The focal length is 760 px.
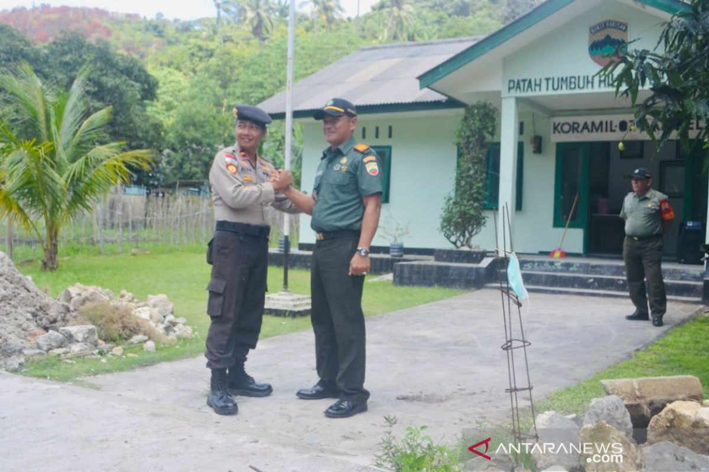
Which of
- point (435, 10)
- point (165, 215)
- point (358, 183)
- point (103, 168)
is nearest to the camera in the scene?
point (358, 183)

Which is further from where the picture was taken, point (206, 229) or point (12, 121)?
point (206, 229)

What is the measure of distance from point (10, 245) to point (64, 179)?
7.86 feet

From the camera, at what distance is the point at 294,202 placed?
531 centimetres

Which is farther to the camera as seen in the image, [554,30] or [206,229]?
[206,229]

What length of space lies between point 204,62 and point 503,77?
43.0 m

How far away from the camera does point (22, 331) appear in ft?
22.3

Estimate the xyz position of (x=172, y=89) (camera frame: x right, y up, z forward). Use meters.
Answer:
(-11.60, 9.35, 48.41)

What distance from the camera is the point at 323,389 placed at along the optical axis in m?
5.38

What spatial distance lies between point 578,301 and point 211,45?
173ft

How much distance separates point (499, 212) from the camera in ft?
46.0

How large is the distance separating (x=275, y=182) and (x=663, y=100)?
2.84 meters

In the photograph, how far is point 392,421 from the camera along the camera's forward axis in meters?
4.21

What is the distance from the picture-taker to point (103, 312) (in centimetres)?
729

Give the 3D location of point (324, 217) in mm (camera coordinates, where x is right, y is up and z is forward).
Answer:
(-202, 126, 5145)

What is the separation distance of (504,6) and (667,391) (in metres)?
62.5

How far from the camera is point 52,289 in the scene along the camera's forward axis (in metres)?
11.3

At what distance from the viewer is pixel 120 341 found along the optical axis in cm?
720

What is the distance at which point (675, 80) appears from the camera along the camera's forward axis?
17.5ft

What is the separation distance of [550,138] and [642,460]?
1157cm

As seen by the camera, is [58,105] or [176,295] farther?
[58,105]

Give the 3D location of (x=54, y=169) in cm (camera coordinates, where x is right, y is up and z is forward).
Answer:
(-550, 123, 1395)

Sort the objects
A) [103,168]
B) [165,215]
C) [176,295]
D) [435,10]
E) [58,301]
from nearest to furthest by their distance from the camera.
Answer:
[58,301] < [176,295] < [103,168] < [165,215] < [435,10]
